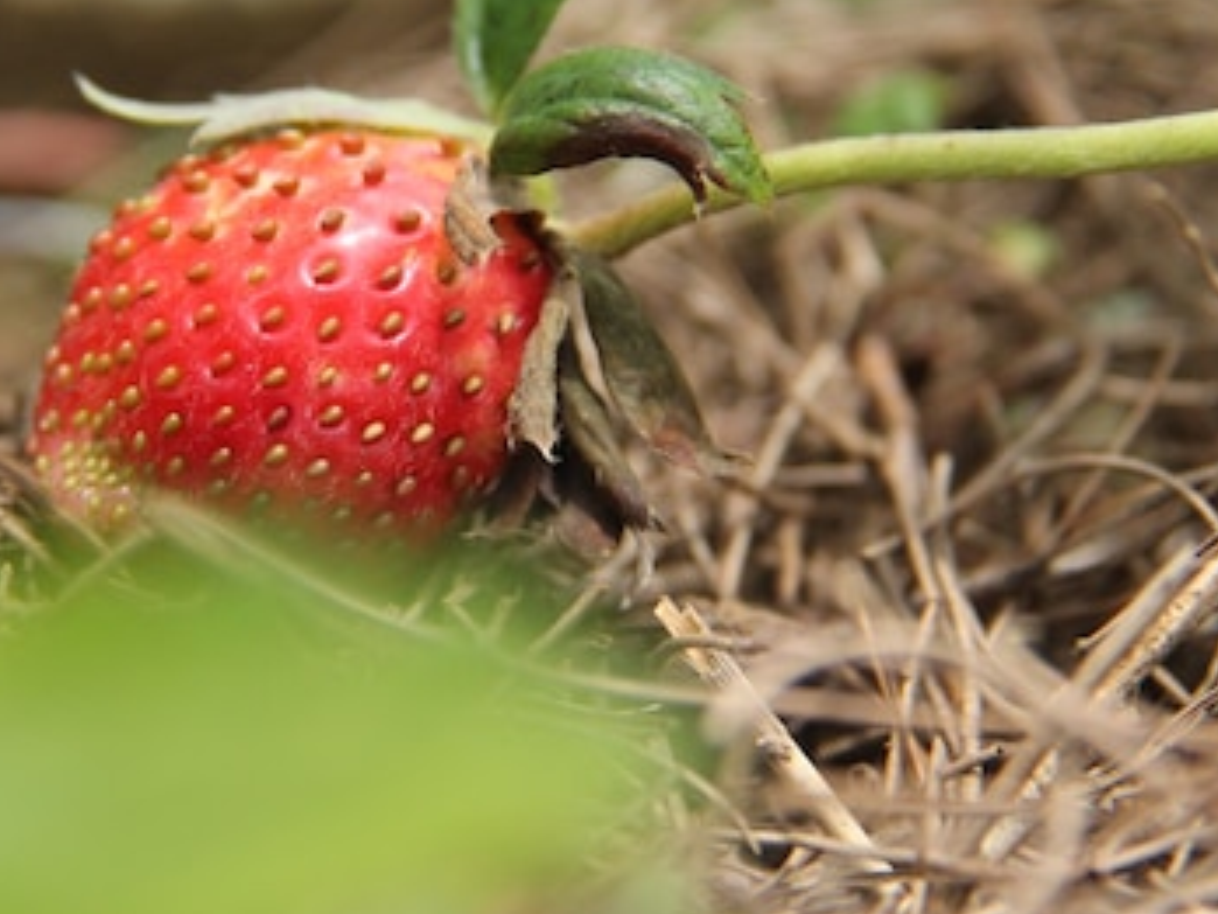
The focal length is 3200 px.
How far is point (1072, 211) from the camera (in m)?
0.237
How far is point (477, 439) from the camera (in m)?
0.182
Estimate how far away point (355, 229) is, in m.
0.184
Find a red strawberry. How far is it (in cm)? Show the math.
Location: (295, 337)
Edges: (43, 393), (554, 274)
Apparent size = √((554 - 43)² + (393 - 274)²) = 525 px
Real size ≈ 3.0 cm
Depth = focal length · real size / apparent size = 3200 · 3.0 / 525 = 18.3 cm
